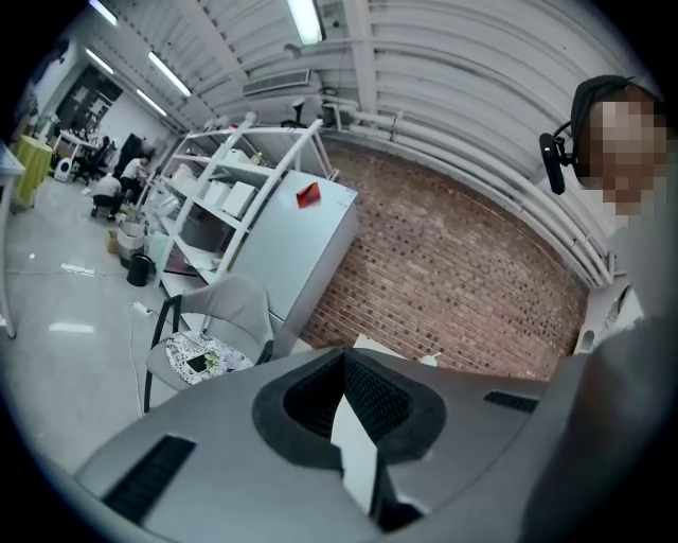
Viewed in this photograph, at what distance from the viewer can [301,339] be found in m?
1.45

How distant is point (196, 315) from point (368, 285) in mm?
1442

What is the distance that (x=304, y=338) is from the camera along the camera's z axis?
145.4 cm

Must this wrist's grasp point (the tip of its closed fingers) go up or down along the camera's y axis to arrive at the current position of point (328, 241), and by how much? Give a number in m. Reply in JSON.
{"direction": "up", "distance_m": 0.211}

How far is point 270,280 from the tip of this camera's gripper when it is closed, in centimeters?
90.8

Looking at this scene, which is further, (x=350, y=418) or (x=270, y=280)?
(x=270, y=280)

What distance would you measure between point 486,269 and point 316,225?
5.329 ft

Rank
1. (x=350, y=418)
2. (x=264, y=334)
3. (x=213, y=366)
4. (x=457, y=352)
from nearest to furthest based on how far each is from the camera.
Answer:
(x=350, y=418) < (x=213, y=366) < (x=264, y=334) < (x=457, y=352)

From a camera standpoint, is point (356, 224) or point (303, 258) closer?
point (303, 258)

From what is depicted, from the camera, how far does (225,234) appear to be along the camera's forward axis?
5.268ft

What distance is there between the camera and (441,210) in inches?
56.09

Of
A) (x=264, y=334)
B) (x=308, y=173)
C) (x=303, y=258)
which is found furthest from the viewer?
(x=308, y=173)

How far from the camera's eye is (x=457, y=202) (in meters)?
1.41

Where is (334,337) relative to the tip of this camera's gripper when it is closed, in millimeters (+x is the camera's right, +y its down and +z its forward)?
(-83, 584, 1302)

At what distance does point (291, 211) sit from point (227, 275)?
1.784 feet

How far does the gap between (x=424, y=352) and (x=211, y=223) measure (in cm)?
262.6

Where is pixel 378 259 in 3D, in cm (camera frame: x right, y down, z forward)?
(33.8, -9.2, 146.0)

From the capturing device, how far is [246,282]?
2.751 feet

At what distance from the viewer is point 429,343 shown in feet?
4.13

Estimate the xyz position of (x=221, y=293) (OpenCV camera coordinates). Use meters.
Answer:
(-0.662, 0.133, 0.755)

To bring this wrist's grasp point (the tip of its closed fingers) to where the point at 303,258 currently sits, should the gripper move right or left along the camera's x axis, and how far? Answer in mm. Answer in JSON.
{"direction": "left", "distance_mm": 229}

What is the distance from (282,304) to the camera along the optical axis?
0.88m

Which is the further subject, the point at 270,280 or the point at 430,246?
the point at 430,246

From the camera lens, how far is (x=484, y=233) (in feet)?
4.28

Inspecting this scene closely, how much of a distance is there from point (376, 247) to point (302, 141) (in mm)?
1088

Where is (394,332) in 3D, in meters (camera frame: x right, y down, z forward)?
(0.465, 0.564, 1.330)

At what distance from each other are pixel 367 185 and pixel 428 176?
0.70 m
